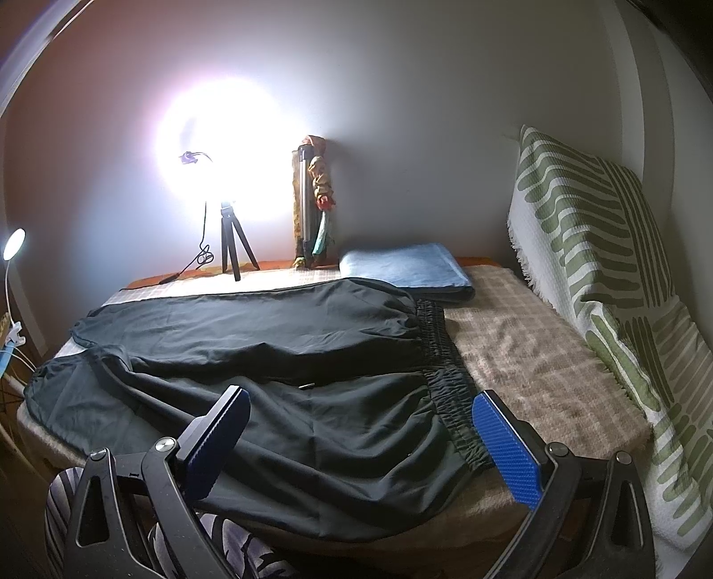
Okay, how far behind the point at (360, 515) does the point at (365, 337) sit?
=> I'd say 169 mm.
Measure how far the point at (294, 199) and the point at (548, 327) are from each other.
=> 624 mm or so.
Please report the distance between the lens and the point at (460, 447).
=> It's about 223 mm away.
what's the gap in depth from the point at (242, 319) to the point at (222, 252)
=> 203 mm behind.
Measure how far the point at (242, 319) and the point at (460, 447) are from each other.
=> That's roughly 390 mm.
